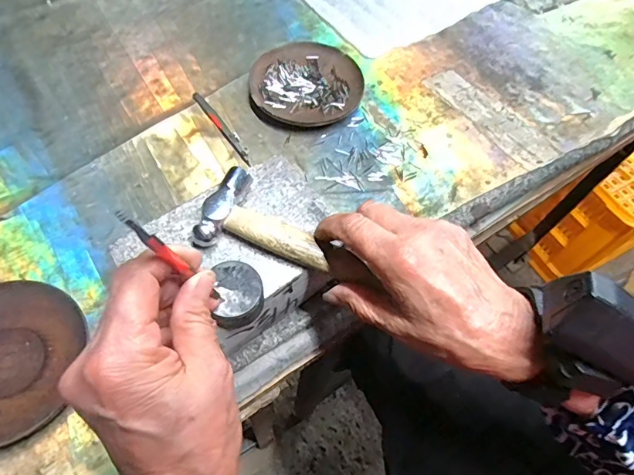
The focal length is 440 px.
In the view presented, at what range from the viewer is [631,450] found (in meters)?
0.233

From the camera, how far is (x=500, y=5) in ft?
1.846

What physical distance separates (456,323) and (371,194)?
19.6 centimetres

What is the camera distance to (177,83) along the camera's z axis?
45.4 cm

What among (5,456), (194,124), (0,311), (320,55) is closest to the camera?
(5,456)

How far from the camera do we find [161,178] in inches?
15.73

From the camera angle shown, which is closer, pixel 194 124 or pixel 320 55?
pixel 194 124

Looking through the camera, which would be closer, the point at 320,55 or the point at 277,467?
the point at 320,55

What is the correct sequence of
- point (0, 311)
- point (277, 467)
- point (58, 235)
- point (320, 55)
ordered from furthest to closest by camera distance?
point (277, 467) > point (320, 55) > point (58, 235) > point (0, 311)

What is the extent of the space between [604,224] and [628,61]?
395 millimetres

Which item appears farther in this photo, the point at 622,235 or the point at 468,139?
the point at 622,235

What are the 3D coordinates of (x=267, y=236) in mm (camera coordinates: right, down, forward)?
(-33, -1, 292)

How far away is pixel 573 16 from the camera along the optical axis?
575 millimetres

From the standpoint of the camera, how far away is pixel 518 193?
40.8cm

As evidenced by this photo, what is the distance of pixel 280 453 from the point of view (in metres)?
0.780

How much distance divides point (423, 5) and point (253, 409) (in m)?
0.515

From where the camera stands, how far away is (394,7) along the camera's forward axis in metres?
0.549

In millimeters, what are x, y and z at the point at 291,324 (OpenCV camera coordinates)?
(-19, 65, 334)

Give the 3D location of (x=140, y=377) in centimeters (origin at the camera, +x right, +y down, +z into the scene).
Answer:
(-7.0, 5.5, 17.3)

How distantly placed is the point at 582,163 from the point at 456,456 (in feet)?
0.984

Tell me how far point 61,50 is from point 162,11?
0.397ft

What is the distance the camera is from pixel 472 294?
0.233 m

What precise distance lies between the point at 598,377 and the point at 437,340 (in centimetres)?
7.2
